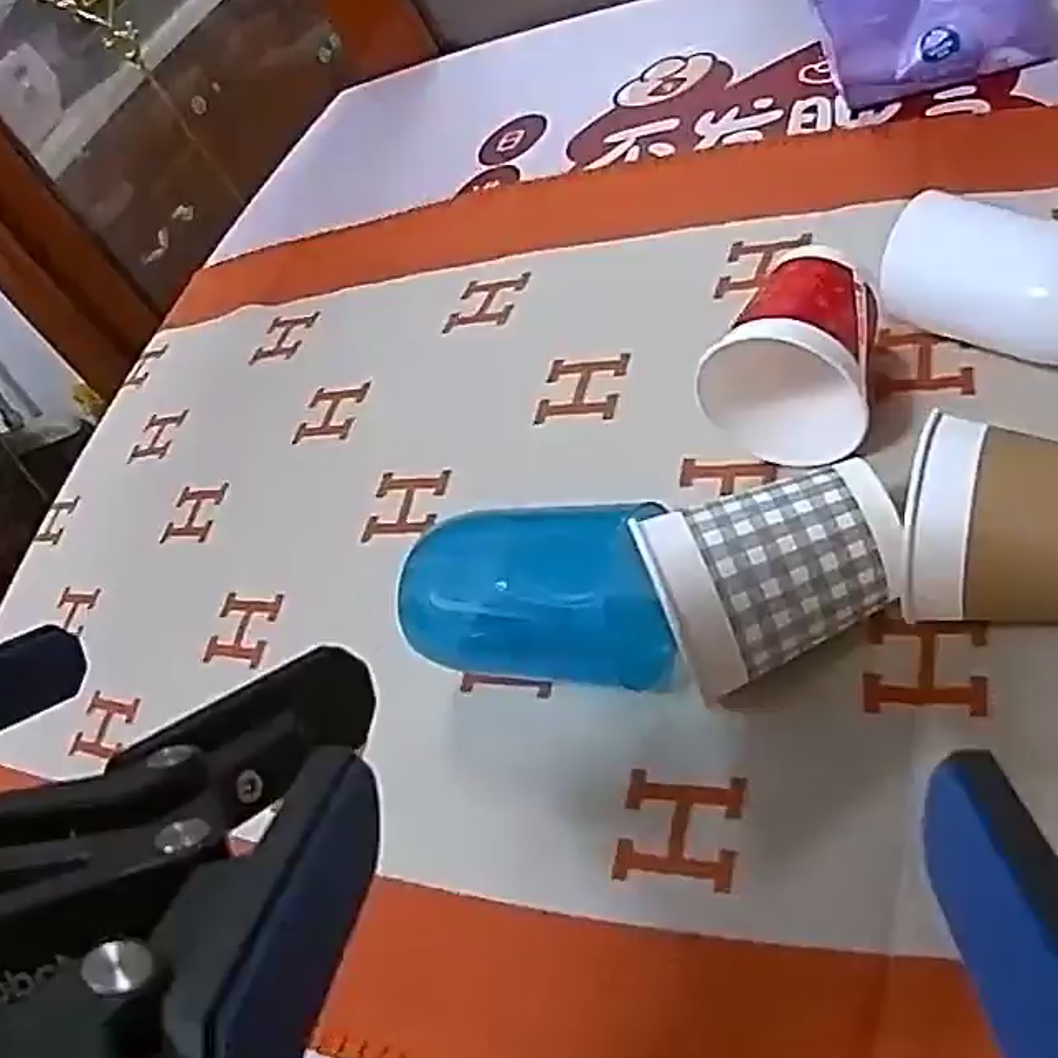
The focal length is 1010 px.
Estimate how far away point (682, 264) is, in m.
0.549
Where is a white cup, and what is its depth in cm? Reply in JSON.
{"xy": [1009, 283], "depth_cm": 38.6}
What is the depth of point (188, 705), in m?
0.483
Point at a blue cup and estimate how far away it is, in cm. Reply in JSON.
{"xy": [542, 596], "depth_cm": 36.6}
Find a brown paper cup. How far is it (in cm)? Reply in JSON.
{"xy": [1019, 529], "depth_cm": 30.8}
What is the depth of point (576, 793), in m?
0.375
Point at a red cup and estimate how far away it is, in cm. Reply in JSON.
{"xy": [779, 380], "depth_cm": 41.2}
